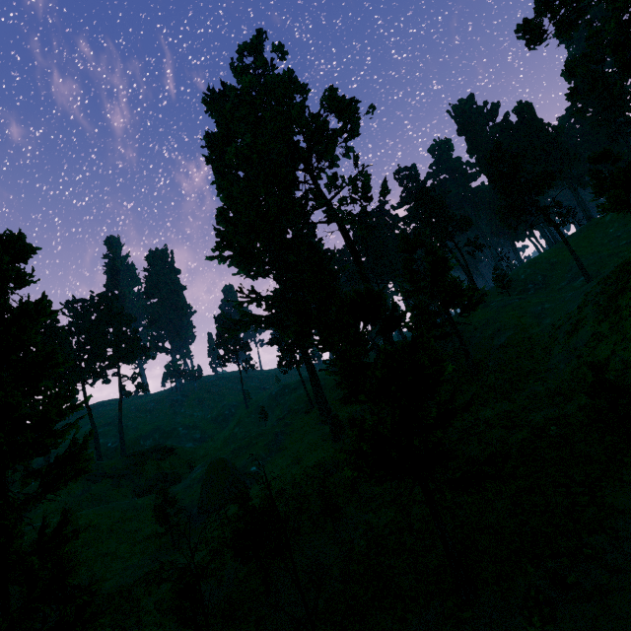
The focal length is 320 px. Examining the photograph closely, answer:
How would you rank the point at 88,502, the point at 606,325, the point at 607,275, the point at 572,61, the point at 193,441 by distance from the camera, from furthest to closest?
the point at 193,441 > the point at 88,502 > the point at 572,61 > the point at 607,275 > the point at 606,325

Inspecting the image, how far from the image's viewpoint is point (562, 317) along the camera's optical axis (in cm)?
3064

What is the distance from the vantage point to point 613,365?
18.7 m

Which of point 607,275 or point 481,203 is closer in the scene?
point 607,275

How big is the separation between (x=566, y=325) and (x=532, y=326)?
6447 mm

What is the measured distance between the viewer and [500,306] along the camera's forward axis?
43844mm

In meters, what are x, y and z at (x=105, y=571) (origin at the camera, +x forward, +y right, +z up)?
(31.50, -20.92, -25.54)

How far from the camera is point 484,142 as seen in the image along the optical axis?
7381cm

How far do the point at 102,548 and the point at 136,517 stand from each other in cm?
482

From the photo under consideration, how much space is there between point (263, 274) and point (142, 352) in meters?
34.3

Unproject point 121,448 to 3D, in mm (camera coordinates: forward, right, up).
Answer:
(63906, -39242, -26861)

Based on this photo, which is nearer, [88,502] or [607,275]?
[607,275]

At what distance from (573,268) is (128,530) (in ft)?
238

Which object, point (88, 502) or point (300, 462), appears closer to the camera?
point (300, 462)

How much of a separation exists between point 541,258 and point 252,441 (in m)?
60.7

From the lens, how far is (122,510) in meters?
40.2

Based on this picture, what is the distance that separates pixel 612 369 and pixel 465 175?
69.3 m

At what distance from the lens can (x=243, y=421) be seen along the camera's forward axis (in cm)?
6925

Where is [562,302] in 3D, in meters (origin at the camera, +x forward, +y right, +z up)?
(35.09, 27.47, 1.48)

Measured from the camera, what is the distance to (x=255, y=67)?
49688 mm

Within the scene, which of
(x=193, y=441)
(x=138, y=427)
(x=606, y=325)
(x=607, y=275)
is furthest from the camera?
(x=138, y=427)

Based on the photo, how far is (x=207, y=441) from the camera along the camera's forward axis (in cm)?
6856

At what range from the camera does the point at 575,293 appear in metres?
34.8
